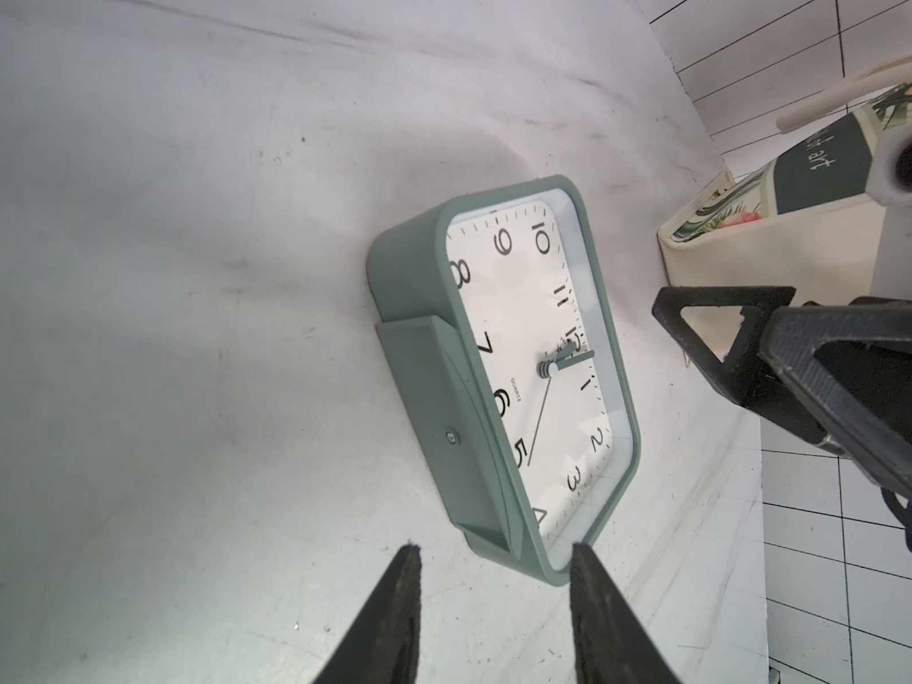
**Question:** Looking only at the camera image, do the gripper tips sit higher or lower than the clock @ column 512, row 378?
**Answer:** The gripper tips are lower in the camera image.

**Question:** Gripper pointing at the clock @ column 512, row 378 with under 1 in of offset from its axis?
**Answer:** Yep

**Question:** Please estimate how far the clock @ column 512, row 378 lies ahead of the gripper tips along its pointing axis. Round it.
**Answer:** 0.07 m from the fingertips.

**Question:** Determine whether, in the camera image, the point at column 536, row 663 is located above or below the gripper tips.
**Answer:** The point at column 536, row 663 appears below the gripper tips in the camera image.

